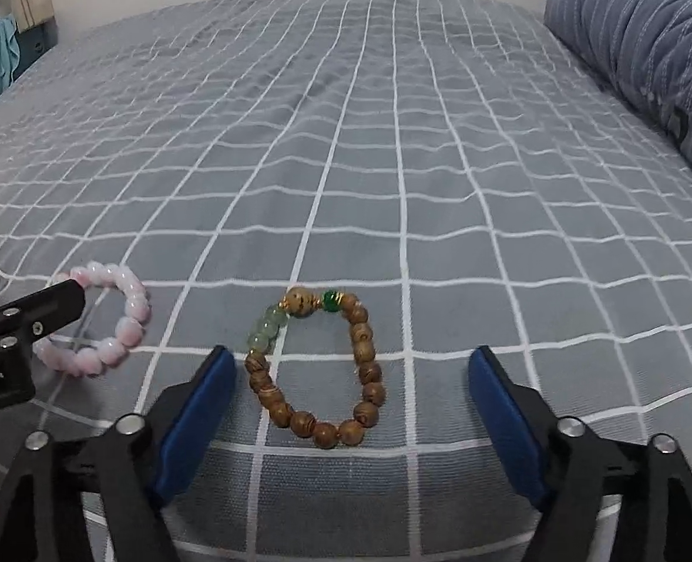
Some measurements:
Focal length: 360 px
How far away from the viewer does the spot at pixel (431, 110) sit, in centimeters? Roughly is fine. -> 31
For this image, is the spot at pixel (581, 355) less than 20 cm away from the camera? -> Yep
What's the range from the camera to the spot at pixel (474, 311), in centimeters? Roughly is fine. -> 15
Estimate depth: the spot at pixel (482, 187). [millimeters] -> 216
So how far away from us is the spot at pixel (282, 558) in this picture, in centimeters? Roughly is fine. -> 8
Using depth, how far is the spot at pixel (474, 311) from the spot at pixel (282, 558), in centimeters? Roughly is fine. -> 12
